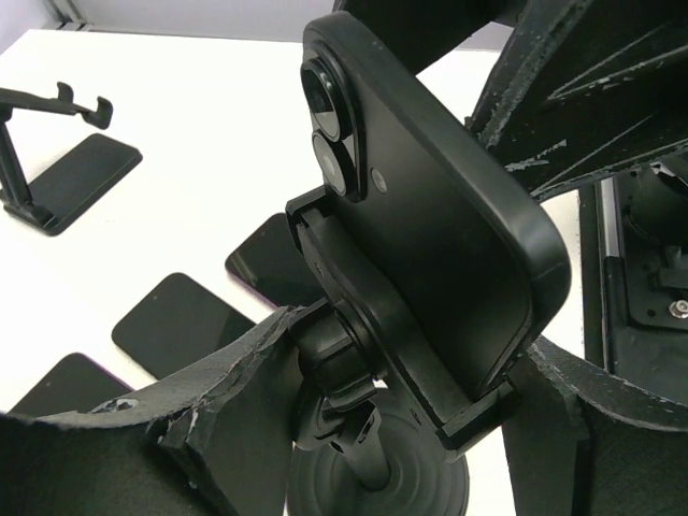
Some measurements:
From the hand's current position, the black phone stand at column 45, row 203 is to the left.
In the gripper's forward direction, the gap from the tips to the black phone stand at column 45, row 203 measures 231mm.
